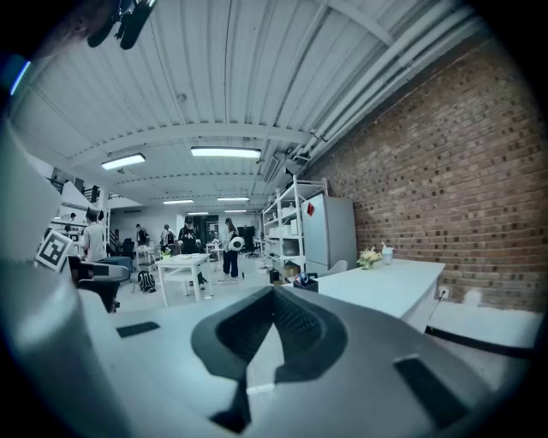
Say whether the pen holder located at (306, 281) sits closer to the lens than the spot at pixel (339, 151) does. Return JSON.
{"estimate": true}
So how much further back is the spot at pixel (226, 144) than the spot at pixel (198, 292), then (metres)? Round it. Return JSON.
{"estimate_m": 0.9}
Which one is closer to the lens, the spot at pixel (169, 183) or the spot at pixel (250, 135), in this image? Return JSON.
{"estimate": "spot at pixel (250, 135)"}
Is the spot at pixel (266, 109) more distant from the camera than 3 meters? Return JSON.
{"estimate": false}
Looking at this photo, what's the depth of the spot at pixel (224, 165) (metres)? Round it. Return JSON.
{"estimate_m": 3.2}
